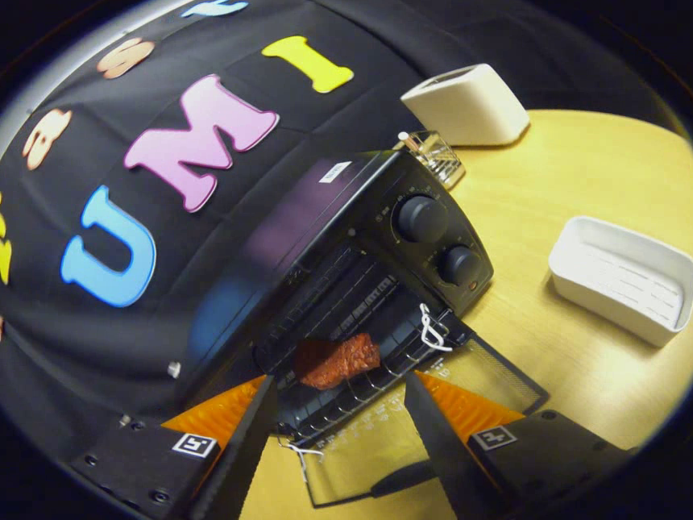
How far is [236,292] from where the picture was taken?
0.708 feet

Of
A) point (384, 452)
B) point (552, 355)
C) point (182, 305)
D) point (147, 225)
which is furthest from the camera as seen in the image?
point (182, 305)

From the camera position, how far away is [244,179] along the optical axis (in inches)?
23.79

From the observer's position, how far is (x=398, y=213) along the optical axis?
0.175 metres

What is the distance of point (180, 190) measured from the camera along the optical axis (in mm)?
551

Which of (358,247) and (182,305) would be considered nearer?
(358,247)

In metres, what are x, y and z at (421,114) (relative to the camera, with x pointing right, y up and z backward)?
(0.155, 0.340, -0.445)

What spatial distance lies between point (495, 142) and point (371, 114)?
42.0 centimetres

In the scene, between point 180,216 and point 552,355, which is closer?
point 552,355

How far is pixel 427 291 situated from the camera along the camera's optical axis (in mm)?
217

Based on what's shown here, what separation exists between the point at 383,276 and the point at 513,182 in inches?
10.14

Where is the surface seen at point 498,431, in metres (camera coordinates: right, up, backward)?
(0.055, -0.068, -0.061)

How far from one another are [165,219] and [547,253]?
30.11 inches

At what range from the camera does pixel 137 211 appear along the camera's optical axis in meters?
0.517

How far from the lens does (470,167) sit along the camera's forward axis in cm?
41.4

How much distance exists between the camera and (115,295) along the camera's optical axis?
0.535 metres

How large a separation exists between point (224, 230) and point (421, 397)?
2.108ft
